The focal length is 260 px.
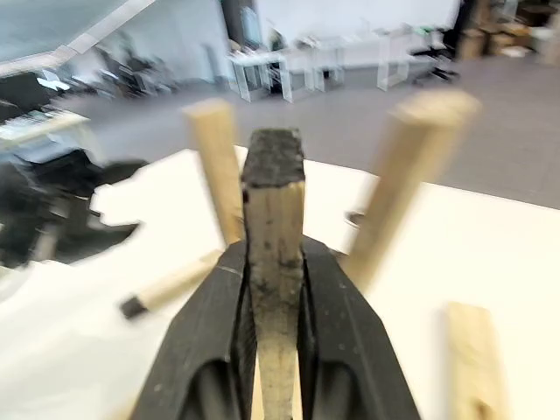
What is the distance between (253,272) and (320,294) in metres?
0.017

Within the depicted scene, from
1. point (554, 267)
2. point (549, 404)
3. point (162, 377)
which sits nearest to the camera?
point (162, 377)

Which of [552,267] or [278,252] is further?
[552,267]

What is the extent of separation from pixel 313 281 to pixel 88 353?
0.361 m

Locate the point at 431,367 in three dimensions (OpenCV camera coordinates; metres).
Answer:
(0.133, 0.124, 0.232)

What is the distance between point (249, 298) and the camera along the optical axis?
0.070m

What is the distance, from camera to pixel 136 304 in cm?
34.0

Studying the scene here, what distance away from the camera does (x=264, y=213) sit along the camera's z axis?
0.060m

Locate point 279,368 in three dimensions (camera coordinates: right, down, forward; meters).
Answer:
(0.000, 0.048, 0.089)

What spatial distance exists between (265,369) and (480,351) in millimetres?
240

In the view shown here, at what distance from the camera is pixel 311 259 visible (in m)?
0.075

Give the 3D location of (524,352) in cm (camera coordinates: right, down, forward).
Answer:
(21.3, 11.1, 22.8)

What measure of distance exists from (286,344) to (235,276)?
2.8 centimetres

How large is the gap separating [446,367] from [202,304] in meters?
0.256

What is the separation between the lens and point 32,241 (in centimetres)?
22.2

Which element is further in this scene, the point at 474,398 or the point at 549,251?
the point at 549,251

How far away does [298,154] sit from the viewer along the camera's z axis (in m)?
0.066

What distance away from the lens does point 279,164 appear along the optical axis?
2.49 inches

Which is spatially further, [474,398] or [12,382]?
[12,382]

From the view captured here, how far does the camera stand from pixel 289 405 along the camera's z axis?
0.107 metres

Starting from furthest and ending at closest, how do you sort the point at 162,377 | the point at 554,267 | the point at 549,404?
the point at 554,267, the point at 549,404, the point at 162,377

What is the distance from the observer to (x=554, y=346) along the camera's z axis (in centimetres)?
22.5

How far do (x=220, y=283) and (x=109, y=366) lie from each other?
0.316 m
